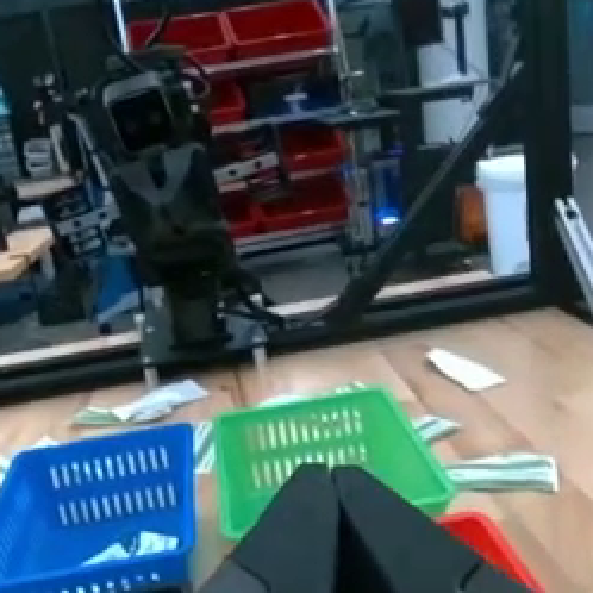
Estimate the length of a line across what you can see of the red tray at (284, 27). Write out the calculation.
Physical size ~ 42.4 cm
Opposite edges: (232, 36), (324, 20)
Size in pixels = sqrt((324 - 232)**2 + (36 - 20)**2) = 93 px
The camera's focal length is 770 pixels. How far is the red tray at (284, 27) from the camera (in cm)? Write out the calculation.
Distance from the camera = focal length * physical size / size in pixels = 770 * 42.4 / 93 = 351.1 cm
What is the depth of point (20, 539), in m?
0.435
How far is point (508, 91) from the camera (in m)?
0.720
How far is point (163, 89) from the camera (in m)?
0.560
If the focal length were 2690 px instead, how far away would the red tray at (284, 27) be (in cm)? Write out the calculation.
Distance from the camera = focal length * physical size / size in pixels = 2690 * 42.4 / 93 = 1226.4 cm
